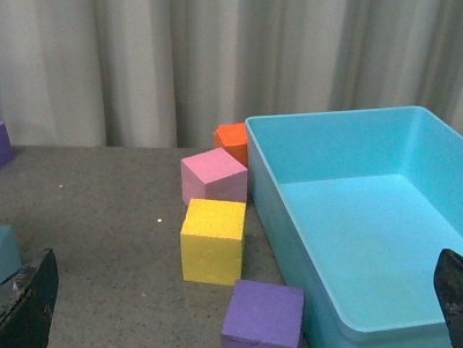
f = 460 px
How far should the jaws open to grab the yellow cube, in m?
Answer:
roughly 0.060 m
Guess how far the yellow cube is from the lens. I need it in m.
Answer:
The yellow cube sits about 0.438 m away.
